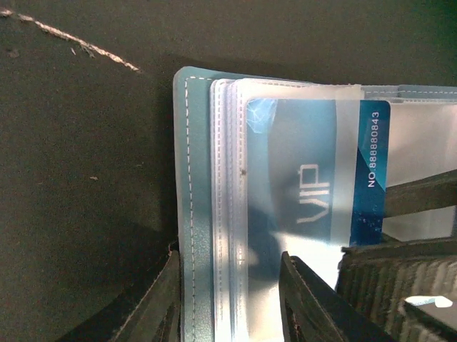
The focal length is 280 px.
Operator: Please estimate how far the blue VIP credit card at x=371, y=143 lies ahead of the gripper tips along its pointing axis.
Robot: 2.2 cm.
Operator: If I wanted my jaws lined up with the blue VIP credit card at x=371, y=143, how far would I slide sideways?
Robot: Right 4.9 cm.
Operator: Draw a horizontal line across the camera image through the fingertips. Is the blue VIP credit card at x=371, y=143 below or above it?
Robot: Above.
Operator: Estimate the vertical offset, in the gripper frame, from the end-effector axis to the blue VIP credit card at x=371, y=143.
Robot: Up 3.8 cm.
